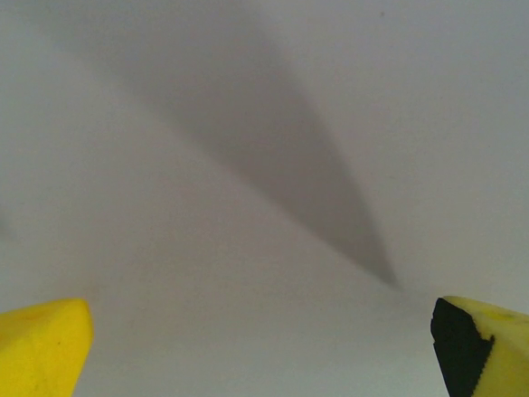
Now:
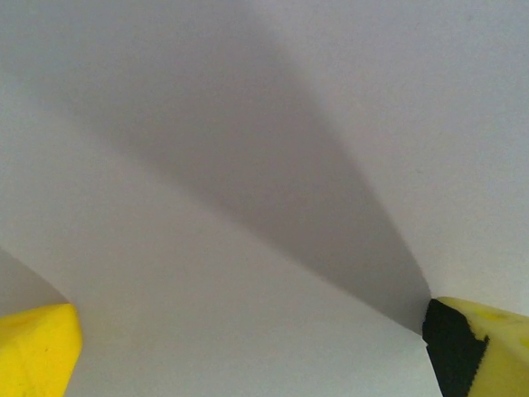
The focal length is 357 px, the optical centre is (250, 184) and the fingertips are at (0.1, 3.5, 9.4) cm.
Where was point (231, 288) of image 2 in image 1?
[222, 271]
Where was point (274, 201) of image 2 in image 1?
[264, 193]
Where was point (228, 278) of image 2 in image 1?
[220, 263]
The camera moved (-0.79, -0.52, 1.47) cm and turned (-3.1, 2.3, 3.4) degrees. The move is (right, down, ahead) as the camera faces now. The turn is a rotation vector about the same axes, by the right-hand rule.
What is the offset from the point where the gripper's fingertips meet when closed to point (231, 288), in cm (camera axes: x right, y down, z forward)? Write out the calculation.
Same point in image 1: (222, 271)
Lens distortion: small
Without the rotation = (222, 271) rotated by (3.1, -2.3, -3.4) degrees = (213, 253)
Parallax in y = 253 - 288 = -35 px
Pixels from centre = 253 - 184 = 69 px
Depth = (focal length * move down - pixels from centre * move ahead) / parallax = (357 * (-0.52) - 69 * 1.47) / (-35) = (-185.64 - 101.43) / (-35) = -287.07 / (-35) = 8.2 cm
Right of the camera = (x - centre x) * depth / focal length = (231 - 250) * 8.2 / 357 = -0.4 cm
Down from the camera = (y - centre y) * depth / focal length = (288 - 184) * 8.2 / 357 = 2.4 cm
From the fingertips = (right, down, depth) - fingertips = (-0.4, 2.4, 8.2) - (0.1, 3.5, 9.4) = (-0.5, -1.1, -1.2) cm
Would the fingertips close on that exact spot? maybe
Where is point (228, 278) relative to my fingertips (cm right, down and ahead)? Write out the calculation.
Same point in image 1: (220, 263)
Lens distortion: small
Without the rotation = (220, 263) rotated by (3.1, -2.3, -3.4) degrees = (210, 245)
Parallax in y = 245 - 278 = -33 px
Pixels from centre = 245 - 184 = 61 px
Depth = (focal length * move down - pixels from centre * move ahead) / parallax = (357 * (-0.52) - 61 * 1.47) / (-33) = (-185.64 - 89.67) / (-33) = -275.31 / (-33) = 8.3 cm
Right of the camera = (x - centre x) * depth / focal length = (228 - 250) * 8.3 / 357 = -0.5 cm
Down from the camera = (y - centre y) * depth / focal length = (278 - 184) * 8.3 / 357 = 2.2 cm
From the fingertips = (right, down, depth) - fingertips = (-0.5, 2.2, 8.3) - (0.1, 3.5, 9.4) = (-0.6, -1.3, -1.1) cm
Would the fingertips close on that exact spot? maybe
